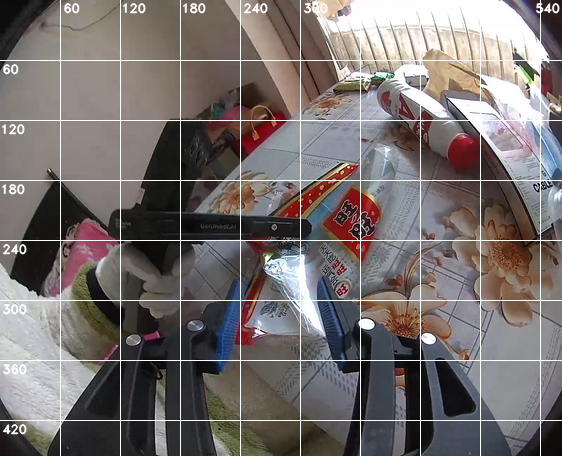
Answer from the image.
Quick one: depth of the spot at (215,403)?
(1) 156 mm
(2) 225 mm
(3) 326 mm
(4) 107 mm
(1) 156 mm
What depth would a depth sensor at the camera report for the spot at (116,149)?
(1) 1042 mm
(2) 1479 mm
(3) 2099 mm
(1) 1042 mm
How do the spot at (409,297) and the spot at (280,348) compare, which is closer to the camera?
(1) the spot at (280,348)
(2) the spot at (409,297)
(2) the spot at (409,297)
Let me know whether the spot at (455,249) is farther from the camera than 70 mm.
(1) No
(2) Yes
(2) Yes
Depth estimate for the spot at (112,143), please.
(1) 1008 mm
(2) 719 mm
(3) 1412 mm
(1) 1008 mm
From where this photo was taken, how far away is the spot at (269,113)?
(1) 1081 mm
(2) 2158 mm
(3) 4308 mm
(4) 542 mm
(1) 1081 mm
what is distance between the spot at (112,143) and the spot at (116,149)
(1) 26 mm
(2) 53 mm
(2) 53 mm
